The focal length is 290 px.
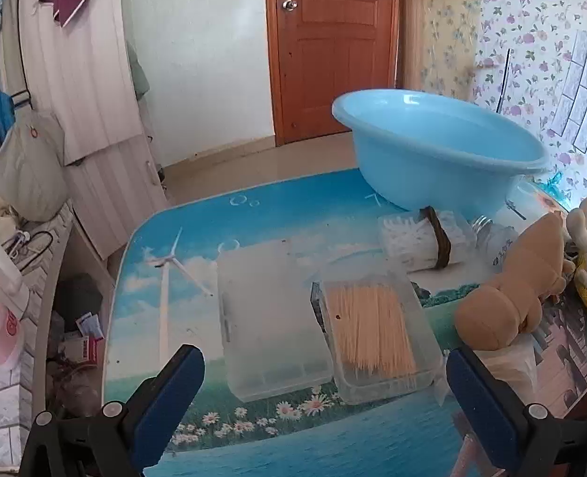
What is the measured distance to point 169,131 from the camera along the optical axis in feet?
4.635

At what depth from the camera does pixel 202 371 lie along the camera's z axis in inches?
4.01

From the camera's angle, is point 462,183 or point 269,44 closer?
point 462,183

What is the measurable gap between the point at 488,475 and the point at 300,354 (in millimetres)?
148

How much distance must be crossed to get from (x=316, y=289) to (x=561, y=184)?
1499mm

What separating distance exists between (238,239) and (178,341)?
0.116 meters

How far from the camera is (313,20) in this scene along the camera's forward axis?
4.274 ft

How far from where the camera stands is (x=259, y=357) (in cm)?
18.0

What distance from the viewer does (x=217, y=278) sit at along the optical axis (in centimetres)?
24.0

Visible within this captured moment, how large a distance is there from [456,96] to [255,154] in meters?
1.282

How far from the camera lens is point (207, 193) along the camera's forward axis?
1399 millimetres

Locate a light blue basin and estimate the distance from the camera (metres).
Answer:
(440, 147), 0.193 metres

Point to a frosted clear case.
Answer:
(271, 316)

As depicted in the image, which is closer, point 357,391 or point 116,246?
point 357,391

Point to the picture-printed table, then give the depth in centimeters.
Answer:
(276,457), 12.8 centimeters

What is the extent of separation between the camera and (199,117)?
1.447 meters

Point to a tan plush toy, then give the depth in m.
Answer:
(511, 288), 0.143 m

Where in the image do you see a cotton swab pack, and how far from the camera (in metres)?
[422, 241], 0.214 metres

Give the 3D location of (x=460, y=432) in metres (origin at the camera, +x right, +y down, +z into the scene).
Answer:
(0.097, 0.114, 0.121)

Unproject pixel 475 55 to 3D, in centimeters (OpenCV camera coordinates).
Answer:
(97.1, -106.7, 114.3)

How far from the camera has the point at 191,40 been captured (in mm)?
1149

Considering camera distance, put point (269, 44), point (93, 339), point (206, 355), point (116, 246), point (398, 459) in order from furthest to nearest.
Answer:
point (269, 44)
point (116, 246)
point (93, 339)
point (206, 355)
point (398, 459)
